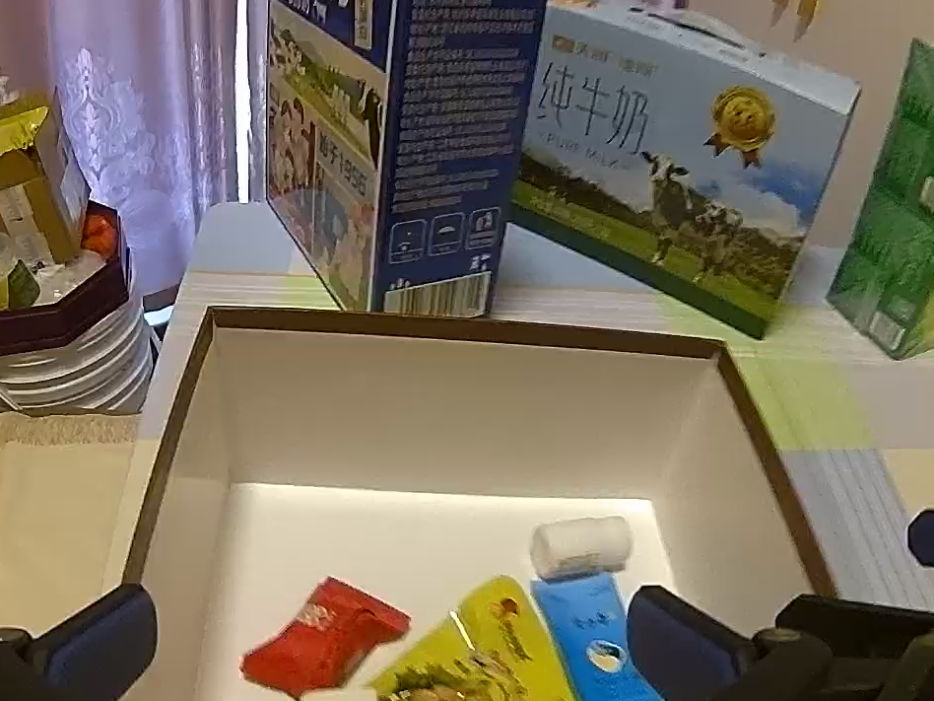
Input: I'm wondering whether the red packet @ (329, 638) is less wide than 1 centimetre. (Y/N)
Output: N
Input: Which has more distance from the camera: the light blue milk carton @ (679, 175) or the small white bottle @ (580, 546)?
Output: the light blue milk carton
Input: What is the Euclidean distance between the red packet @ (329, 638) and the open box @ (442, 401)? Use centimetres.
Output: around 12.5 centimetres
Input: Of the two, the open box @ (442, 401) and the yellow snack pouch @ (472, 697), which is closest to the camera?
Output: the yellow snack pouch
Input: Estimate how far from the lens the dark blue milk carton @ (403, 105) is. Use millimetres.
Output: around 366 millimetres
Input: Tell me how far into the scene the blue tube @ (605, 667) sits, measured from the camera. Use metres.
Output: around 0.321 metres
